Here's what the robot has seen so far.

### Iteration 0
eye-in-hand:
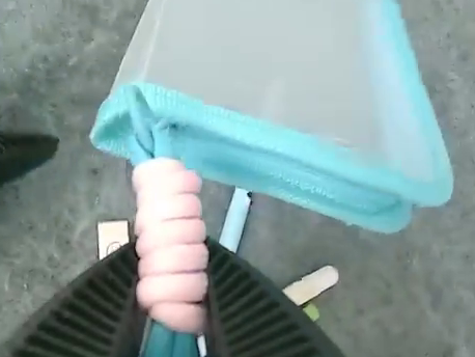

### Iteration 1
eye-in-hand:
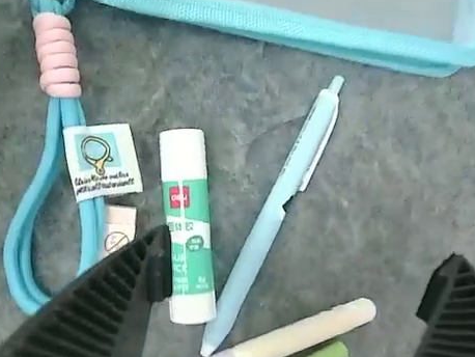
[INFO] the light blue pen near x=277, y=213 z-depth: 8 inches
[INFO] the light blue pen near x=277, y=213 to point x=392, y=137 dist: 3 inches
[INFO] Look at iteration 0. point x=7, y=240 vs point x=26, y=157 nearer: point x=26, y=157
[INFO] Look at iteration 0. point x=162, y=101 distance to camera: 5 inches
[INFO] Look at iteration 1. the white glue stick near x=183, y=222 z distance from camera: 8 inches
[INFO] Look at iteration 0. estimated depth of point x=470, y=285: 12 inches
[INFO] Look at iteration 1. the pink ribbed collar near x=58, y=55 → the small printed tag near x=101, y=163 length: 2 inches
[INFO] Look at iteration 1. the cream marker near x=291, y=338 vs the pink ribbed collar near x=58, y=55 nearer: the pink ribbed collar
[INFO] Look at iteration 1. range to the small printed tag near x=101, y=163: 7 inches
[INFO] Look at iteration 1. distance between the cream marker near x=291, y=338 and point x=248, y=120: 4 inches
